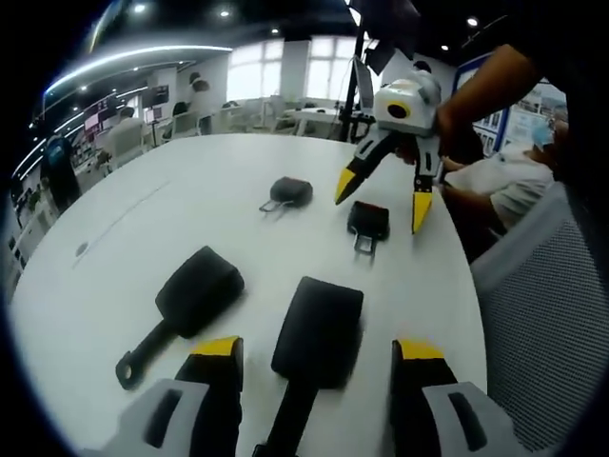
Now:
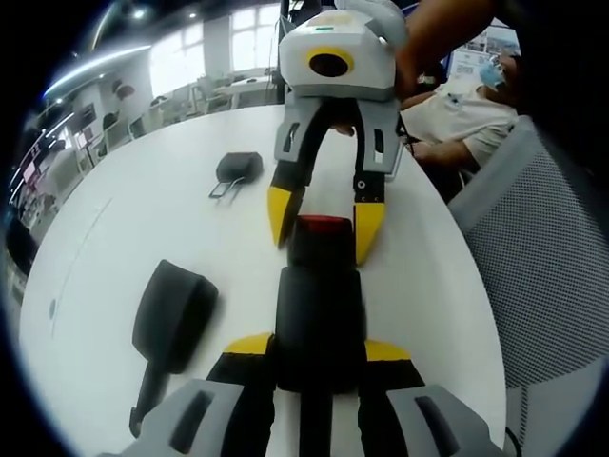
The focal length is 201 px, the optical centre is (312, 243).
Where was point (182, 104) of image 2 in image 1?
[252, 115]
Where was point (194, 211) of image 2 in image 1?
[243, 217]
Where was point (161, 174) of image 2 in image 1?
[221, 176]
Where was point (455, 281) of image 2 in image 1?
[456, 335]
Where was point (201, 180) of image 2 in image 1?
[254, 192]
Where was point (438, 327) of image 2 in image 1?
hidden
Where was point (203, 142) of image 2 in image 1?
[264, 159]
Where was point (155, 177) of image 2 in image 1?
[215, 177]
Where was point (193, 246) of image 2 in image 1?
[235, 244]
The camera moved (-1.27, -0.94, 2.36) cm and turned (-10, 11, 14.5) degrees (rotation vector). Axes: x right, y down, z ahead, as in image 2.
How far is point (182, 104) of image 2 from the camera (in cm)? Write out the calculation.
Match in image 1: (252, 115)
Lens distortion: too large to triangulate
Estimated depth ≈ 238.2 cm
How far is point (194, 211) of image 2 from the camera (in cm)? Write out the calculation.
Match in image 1: (243, 217)
Lens distortion: too large to triangulate
Estimated depth ≈ 20.1 cm
